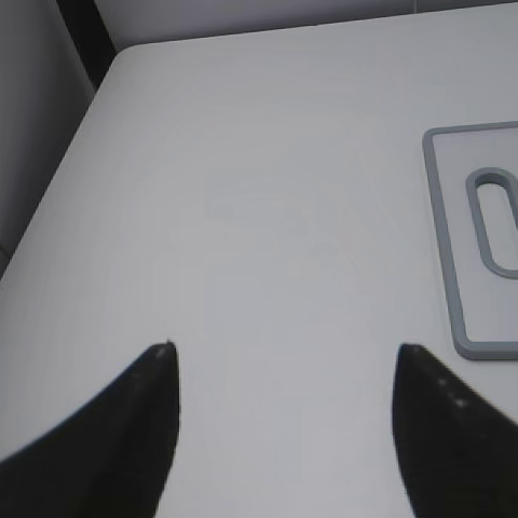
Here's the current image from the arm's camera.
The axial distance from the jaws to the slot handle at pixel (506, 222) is 29.2 centimeters.
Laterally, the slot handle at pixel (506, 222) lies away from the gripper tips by 17.4 centimeters right.
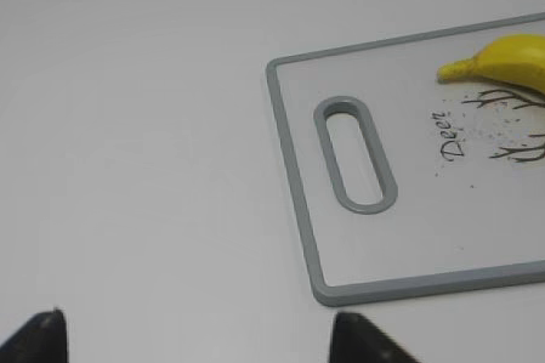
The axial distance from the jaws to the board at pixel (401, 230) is 24.7 centimeters.
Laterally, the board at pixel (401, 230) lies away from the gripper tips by 13.3 centimeters right.
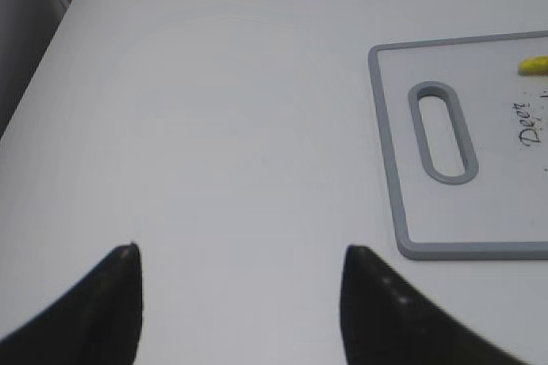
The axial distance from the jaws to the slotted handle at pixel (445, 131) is 29.3 centimeters.
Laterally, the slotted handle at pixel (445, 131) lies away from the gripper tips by 17.4 centimeters right.
